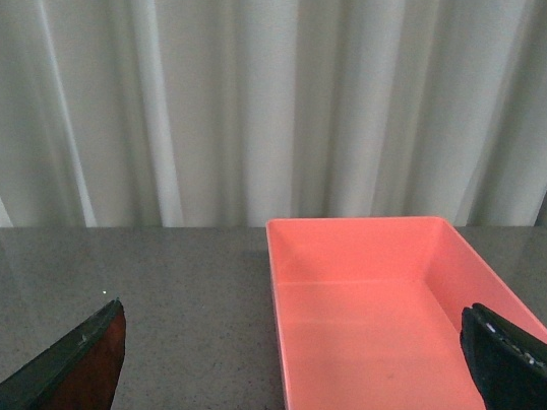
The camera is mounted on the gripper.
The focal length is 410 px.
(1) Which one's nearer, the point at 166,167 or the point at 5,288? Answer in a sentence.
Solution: It looks like the point at 5,288 is nearer.
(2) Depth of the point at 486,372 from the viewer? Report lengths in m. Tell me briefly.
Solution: Somewhere near 0.090 metres.
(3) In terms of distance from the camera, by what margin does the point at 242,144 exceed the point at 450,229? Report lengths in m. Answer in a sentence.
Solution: The point at 242,144 is 0.139 metres farther back.
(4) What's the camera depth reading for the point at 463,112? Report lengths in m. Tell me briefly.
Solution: Somewhere near 0.654 metres.
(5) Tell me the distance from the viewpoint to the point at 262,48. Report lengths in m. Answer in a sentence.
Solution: I'd estimate 0.597 metres.
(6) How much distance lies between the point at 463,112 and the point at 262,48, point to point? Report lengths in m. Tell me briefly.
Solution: Best guess: 0.328 metres.
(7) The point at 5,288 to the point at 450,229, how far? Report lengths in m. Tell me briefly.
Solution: approx 0.625 metres
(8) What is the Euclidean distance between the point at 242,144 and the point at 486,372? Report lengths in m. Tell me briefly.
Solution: Best guess: 0.616 metres.
